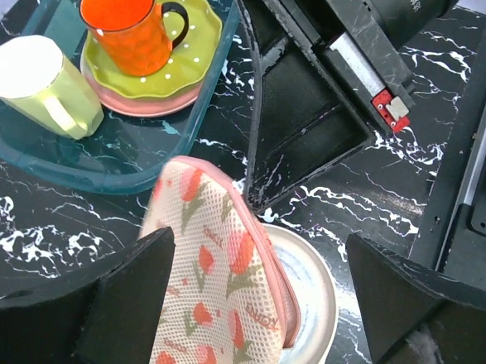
If I put my fingers on the left side of the pale yellow cup, from the camera's view, are they between the pale yellow cup and the bright orange mug?
no
Suppose the bright orange mug got nudged directly away from the pale yellow cup. Would it move to the right or left in the image?
right
